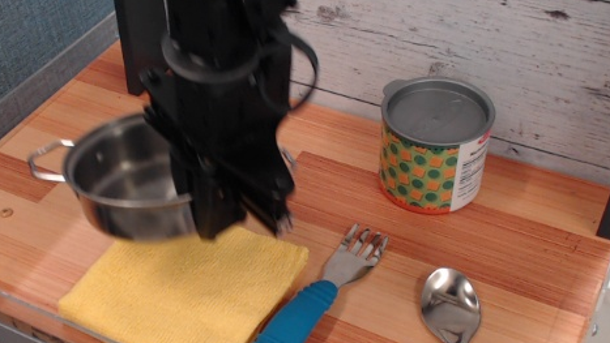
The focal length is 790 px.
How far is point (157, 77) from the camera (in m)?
0.379
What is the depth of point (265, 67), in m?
0.338
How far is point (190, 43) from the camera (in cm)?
31.7
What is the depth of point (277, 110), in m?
0.366
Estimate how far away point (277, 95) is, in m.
0.358
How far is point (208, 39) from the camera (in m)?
0.310
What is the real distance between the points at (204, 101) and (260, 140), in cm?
3.6
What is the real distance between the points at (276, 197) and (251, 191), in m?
0.019
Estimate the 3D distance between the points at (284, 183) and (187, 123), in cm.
5.3
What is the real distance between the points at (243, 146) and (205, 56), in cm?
5.0
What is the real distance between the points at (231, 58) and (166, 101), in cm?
6.3
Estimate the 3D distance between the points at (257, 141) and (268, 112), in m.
0.015
